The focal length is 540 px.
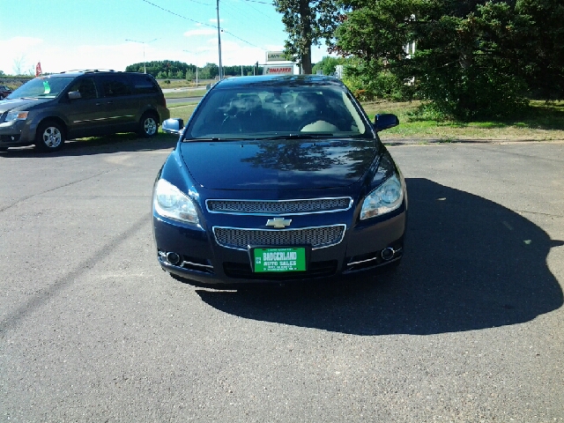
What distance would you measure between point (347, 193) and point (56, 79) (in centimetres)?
1213

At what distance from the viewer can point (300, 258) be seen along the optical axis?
363cm

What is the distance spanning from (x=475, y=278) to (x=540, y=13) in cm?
1117

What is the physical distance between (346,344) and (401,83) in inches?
568

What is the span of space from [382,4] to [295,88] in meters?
9.65

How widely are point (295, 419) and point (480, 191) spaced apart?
553 centimetres

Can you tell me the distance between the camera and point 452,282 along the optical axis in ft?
14.1

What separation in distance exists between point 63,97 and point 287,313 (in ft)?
36.8

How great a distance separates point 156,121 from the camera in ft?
50.8

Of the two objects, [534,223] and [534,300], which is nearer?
[534,300]

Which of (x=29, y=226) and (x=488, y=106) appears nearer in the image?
(x=29, y=226)

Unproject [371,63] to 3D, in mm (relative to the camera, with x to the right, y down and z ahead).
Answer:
(2620, -4324, 15898)

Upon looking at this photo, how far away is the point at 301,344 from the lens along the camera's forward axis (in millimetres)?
3424

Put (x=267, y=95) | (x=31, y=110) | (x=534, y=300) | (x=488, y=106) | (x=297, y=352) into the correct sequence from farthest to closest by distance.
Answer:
(x=488, y=106) > (x=31, y=110) > (x=267, y=95) > (x=534, y=300) > (x=297, y=352)

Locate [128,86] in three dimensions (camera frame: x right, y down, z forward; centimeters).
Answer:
(-417, -338, 1472)

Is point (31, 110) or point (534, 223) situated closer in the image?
point (534, 223)

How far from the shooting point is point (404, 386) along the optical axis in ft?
9.61

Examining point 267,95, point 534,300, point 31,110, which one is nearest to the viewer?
point 534,300

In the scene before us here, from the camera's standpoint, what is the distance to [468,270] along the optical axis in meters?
4.57

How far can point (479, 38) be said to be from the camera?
562 inches

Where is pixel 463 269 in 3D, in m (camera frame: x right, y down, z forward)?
(1.54, 0.49, 4.59)

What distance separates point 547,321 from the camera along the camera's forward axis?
11.8ft

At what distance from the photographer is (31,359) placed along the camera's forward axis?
3.29 metres
